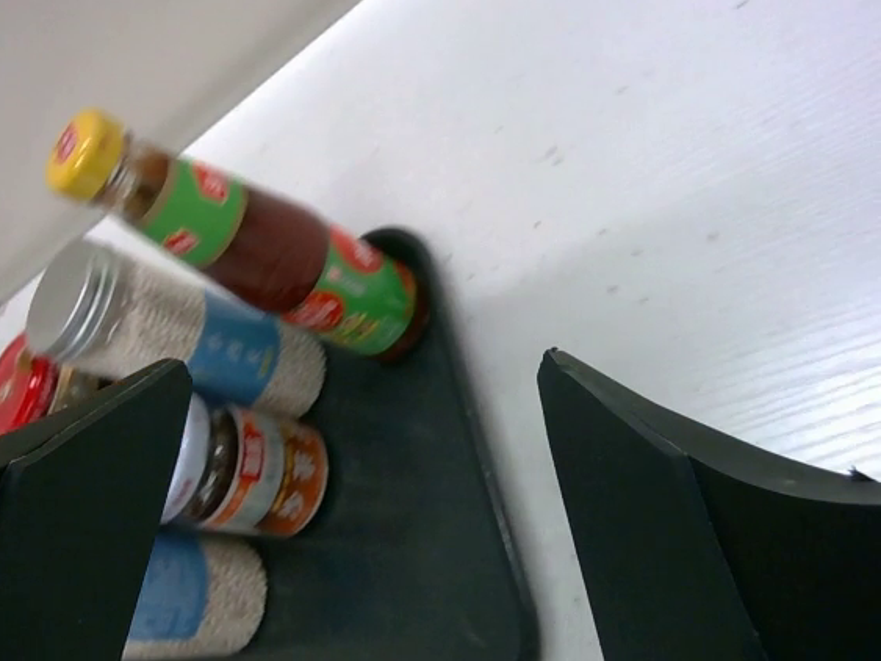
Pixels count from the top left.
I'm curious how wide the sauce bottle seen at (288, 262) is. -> about 4.1 centimeters
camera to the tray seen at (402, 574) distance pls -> about 28.6 centimeters
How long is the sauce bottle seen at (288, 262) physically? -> about 18.8 centimeters
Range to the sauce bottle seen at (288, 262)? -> about 26.1 centimeters
